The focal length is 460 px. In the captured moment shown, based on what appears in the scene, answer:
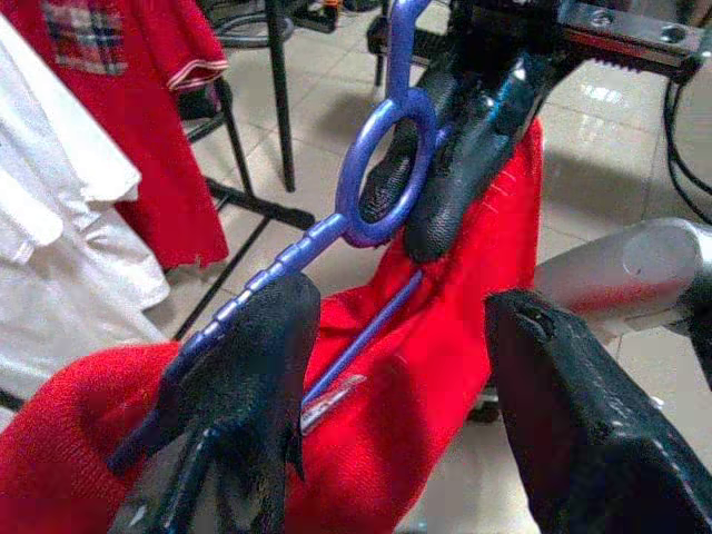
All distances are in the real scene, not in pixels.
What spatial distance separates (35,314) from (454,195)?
702mm

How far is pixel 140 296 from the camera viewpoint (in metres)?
0.743

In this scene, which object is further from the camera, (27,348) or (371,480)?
(27,348)

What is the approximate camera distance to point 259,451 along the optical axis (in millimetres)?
62

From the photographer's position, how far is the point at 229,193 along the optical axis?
1.164 m

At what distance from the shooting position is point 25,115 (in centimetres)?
49.1

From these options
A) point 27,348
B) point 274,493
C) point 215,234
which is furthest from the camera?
point 215,234

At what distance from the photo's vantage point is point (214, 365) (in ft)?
0.228

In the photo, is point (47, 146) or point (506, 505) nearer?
point (47, 146)

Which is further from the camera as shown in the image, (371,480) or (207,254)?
(207,254)

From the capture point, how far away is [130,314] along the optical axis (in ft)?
2.363

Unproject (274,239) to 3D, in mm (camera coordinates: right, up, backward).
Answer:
(-218, 68, -1127)

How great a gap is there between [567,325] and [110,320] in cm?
76.5

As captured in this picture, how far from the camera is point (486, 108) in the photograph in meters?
0.142

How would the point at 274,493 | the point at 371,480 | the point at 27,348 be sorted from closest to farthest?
the point at 274,493 → the point at 371,480 → the point at 27,348

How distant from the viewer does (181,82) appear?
67.3cm

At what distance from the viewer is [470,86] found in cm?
15.0

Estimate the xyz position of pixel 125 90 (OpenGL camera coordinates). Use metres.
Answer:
(-0.350, 0.261, -0.659)

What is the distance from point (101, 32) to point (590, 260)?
0.662 m

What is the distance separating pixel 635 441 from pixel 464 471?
843mm

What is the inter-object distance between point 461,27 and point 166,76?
62.3 cm

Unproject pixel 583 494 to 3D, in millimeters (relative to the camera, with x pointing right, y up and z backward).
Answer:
(30, -31, -61)

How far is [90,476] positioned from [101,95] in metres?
0.709
